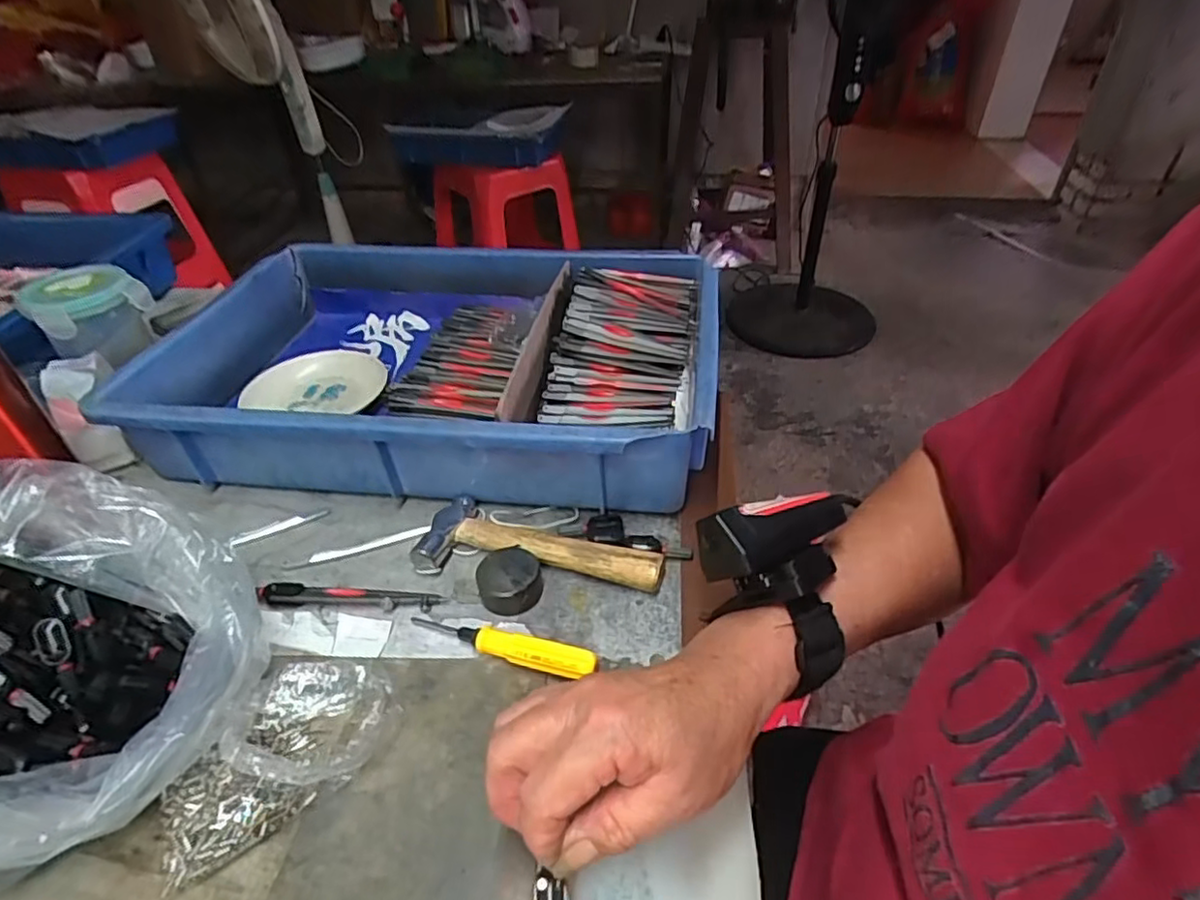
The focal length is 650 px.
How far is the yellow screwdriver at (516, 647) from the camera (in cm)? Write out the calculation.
Edges: (412, 622), (597, 669)
True size across the line of sight ≈ 10.7 cm
Size in the image = √((597 - 412)² + (669 - 622)²) = 191 px
Depth = focal length × true size / size in the image = 650 × 10.7 / 191 = 36.4 cm
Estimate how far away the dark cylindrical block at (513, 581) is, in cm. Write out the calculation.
Edges: (510, 546), (510, 616)
True size across the line of sight ≈ 4.3 cm
Size in the image = 616 - 546 = 70 px
Depth = focal length × true size / size in the image = 650 × 4.3 / 70 = 39.9 cm
